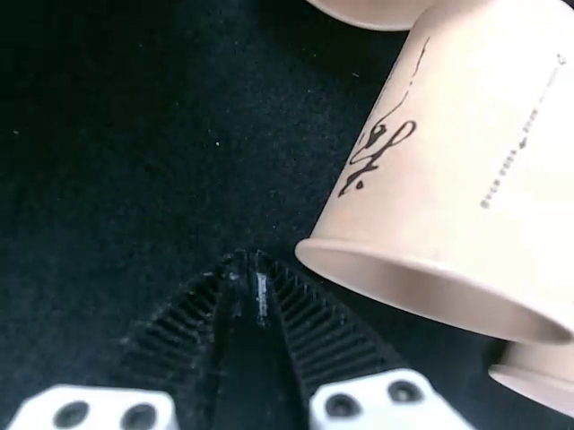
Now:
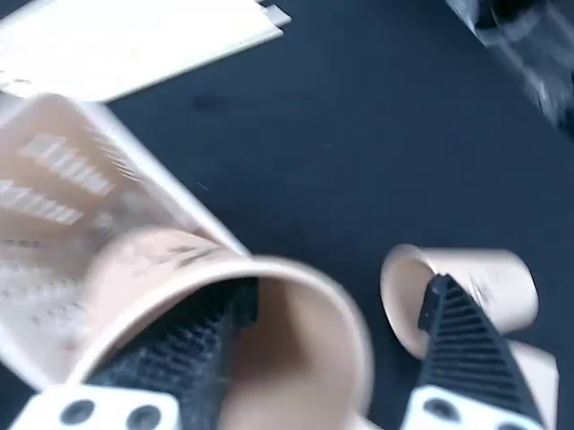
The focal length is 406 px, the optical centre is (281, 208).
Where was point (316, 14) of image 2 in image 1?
out of view
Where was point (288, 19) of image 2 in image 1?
out of view
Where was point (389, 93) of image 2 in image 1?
out of view
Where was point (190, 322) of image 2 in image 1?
on the gripper
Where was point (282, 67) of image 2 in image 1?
out of view
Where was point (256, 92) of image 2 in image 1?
out of view
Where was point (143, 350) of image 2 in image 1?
on the gripper
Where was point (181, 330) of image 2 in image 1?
on the gripper
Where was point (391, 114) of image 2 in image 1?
out of view
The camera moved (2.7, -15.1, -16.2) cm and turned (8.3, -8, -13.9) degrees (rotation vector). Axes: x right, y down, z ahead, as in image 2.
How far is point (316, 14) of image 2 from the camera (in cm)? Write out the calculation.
In image 1: out of view, so can't triangulate
Depth by eye ≈ 33.8 cm
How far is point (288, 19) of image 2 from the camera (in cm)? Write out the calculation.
In image 1: out of view, so can't triangulate
Depth by eye ≈ 33.2 cm
